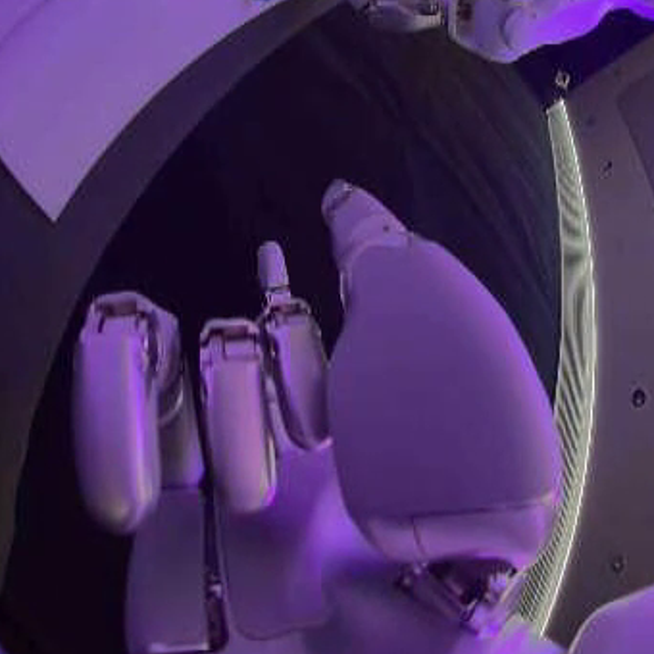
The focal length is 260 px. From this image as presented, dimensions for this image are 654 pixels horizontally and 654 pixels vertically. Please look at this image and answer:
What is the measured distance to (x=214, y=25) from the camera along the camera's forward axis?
0.15 meters

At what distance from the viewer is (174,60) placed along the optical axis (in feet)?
0.47

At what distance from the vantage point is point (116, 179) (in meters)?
0.17

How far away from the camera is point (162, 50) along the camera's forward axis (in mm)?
125

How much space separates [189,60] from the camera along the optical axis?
0.518 feet

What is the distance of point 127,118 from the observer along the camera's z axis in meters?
0.14

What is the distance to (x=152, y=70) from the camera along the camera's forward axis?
130mm

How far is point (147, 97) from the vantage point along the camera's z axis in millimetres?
142
